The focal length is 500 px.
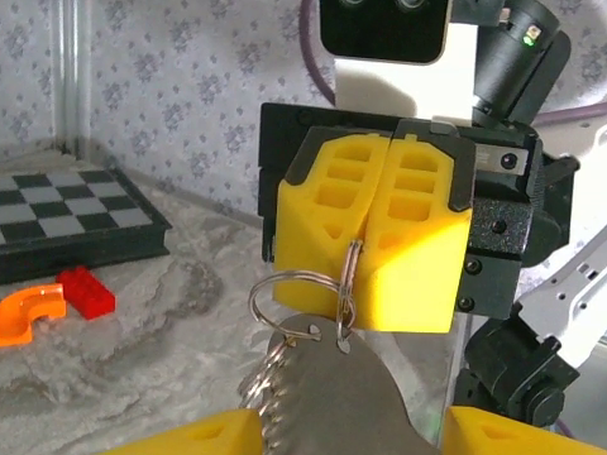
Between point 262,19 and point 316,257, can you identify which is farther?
point 262,19

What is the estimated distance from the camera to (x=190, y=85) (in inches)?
32.21

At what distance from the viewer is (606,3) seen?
1.859ft

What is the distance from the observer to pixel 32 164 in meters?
0.823

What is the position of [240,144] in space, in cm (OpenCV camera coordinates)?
(-10.0, -13.4, 82.5)

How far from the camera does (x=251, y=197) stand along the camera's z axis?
85.4cm

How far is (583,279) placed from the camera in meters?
0.391

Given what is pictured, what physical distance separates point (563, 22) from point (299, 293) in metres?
0.626

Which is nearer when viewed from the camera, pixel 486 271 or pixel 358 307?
pixel 358 307

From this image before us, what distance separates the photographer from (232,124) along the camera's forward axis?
81.7 centimetres

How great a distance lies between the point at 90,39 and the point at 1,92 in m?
0.162

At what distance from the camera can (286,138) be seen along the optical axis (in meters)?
0.180

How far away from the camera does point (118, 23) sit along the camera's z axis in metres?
0.824

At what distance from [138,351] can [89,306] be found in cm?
7.5

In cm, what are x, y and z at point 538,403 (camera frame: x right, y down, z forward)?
(19.1, 14.4, 38.2)

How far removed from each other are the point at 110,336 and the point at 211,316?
0.108m
